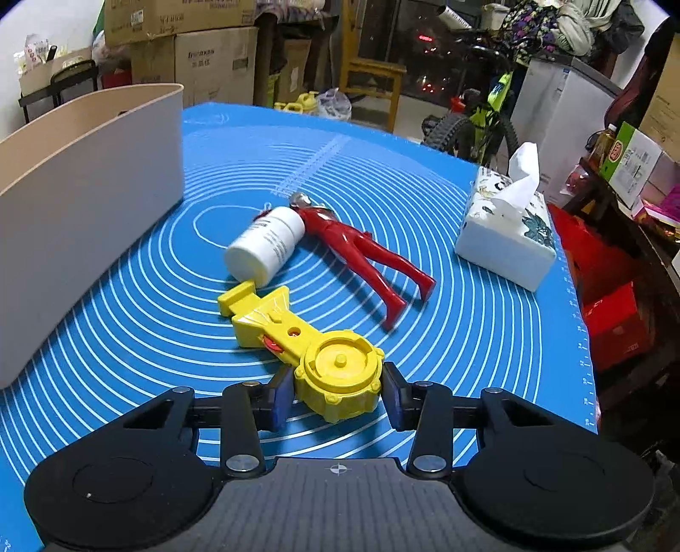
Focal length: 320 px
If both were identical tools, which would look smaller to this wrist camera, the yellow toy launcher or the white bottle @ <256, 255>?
The white bottle
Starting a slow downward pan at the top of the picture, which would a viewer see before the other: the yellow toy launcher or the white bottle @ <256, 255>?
The white bottle
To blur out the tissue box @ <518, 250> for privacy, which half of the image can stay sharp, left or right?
Left
